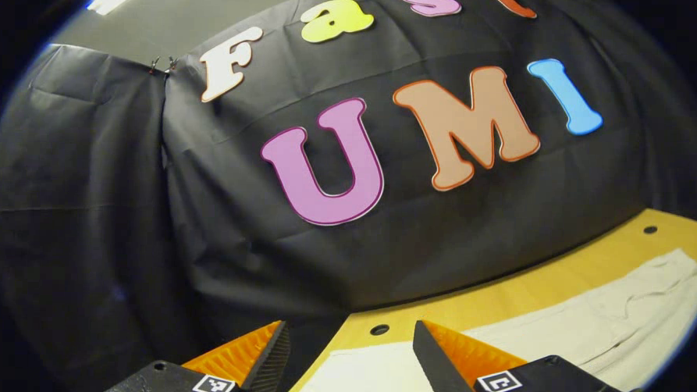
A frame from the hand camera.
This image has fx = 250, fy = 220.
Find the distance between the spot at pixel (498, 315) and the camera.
434 millimeters
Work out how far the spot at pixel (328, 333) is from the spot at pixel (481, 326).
520 millimeters
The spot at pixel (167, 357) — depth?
475 millimeters
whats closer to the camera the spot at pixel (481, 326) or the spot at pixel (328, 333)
The spot at pixel (481, 326)
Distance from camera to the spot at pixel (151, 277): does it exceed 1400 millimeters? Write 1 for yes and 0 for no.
0
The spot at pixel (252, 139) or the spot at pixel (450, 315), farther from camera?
The spot at pixel (252, 139)
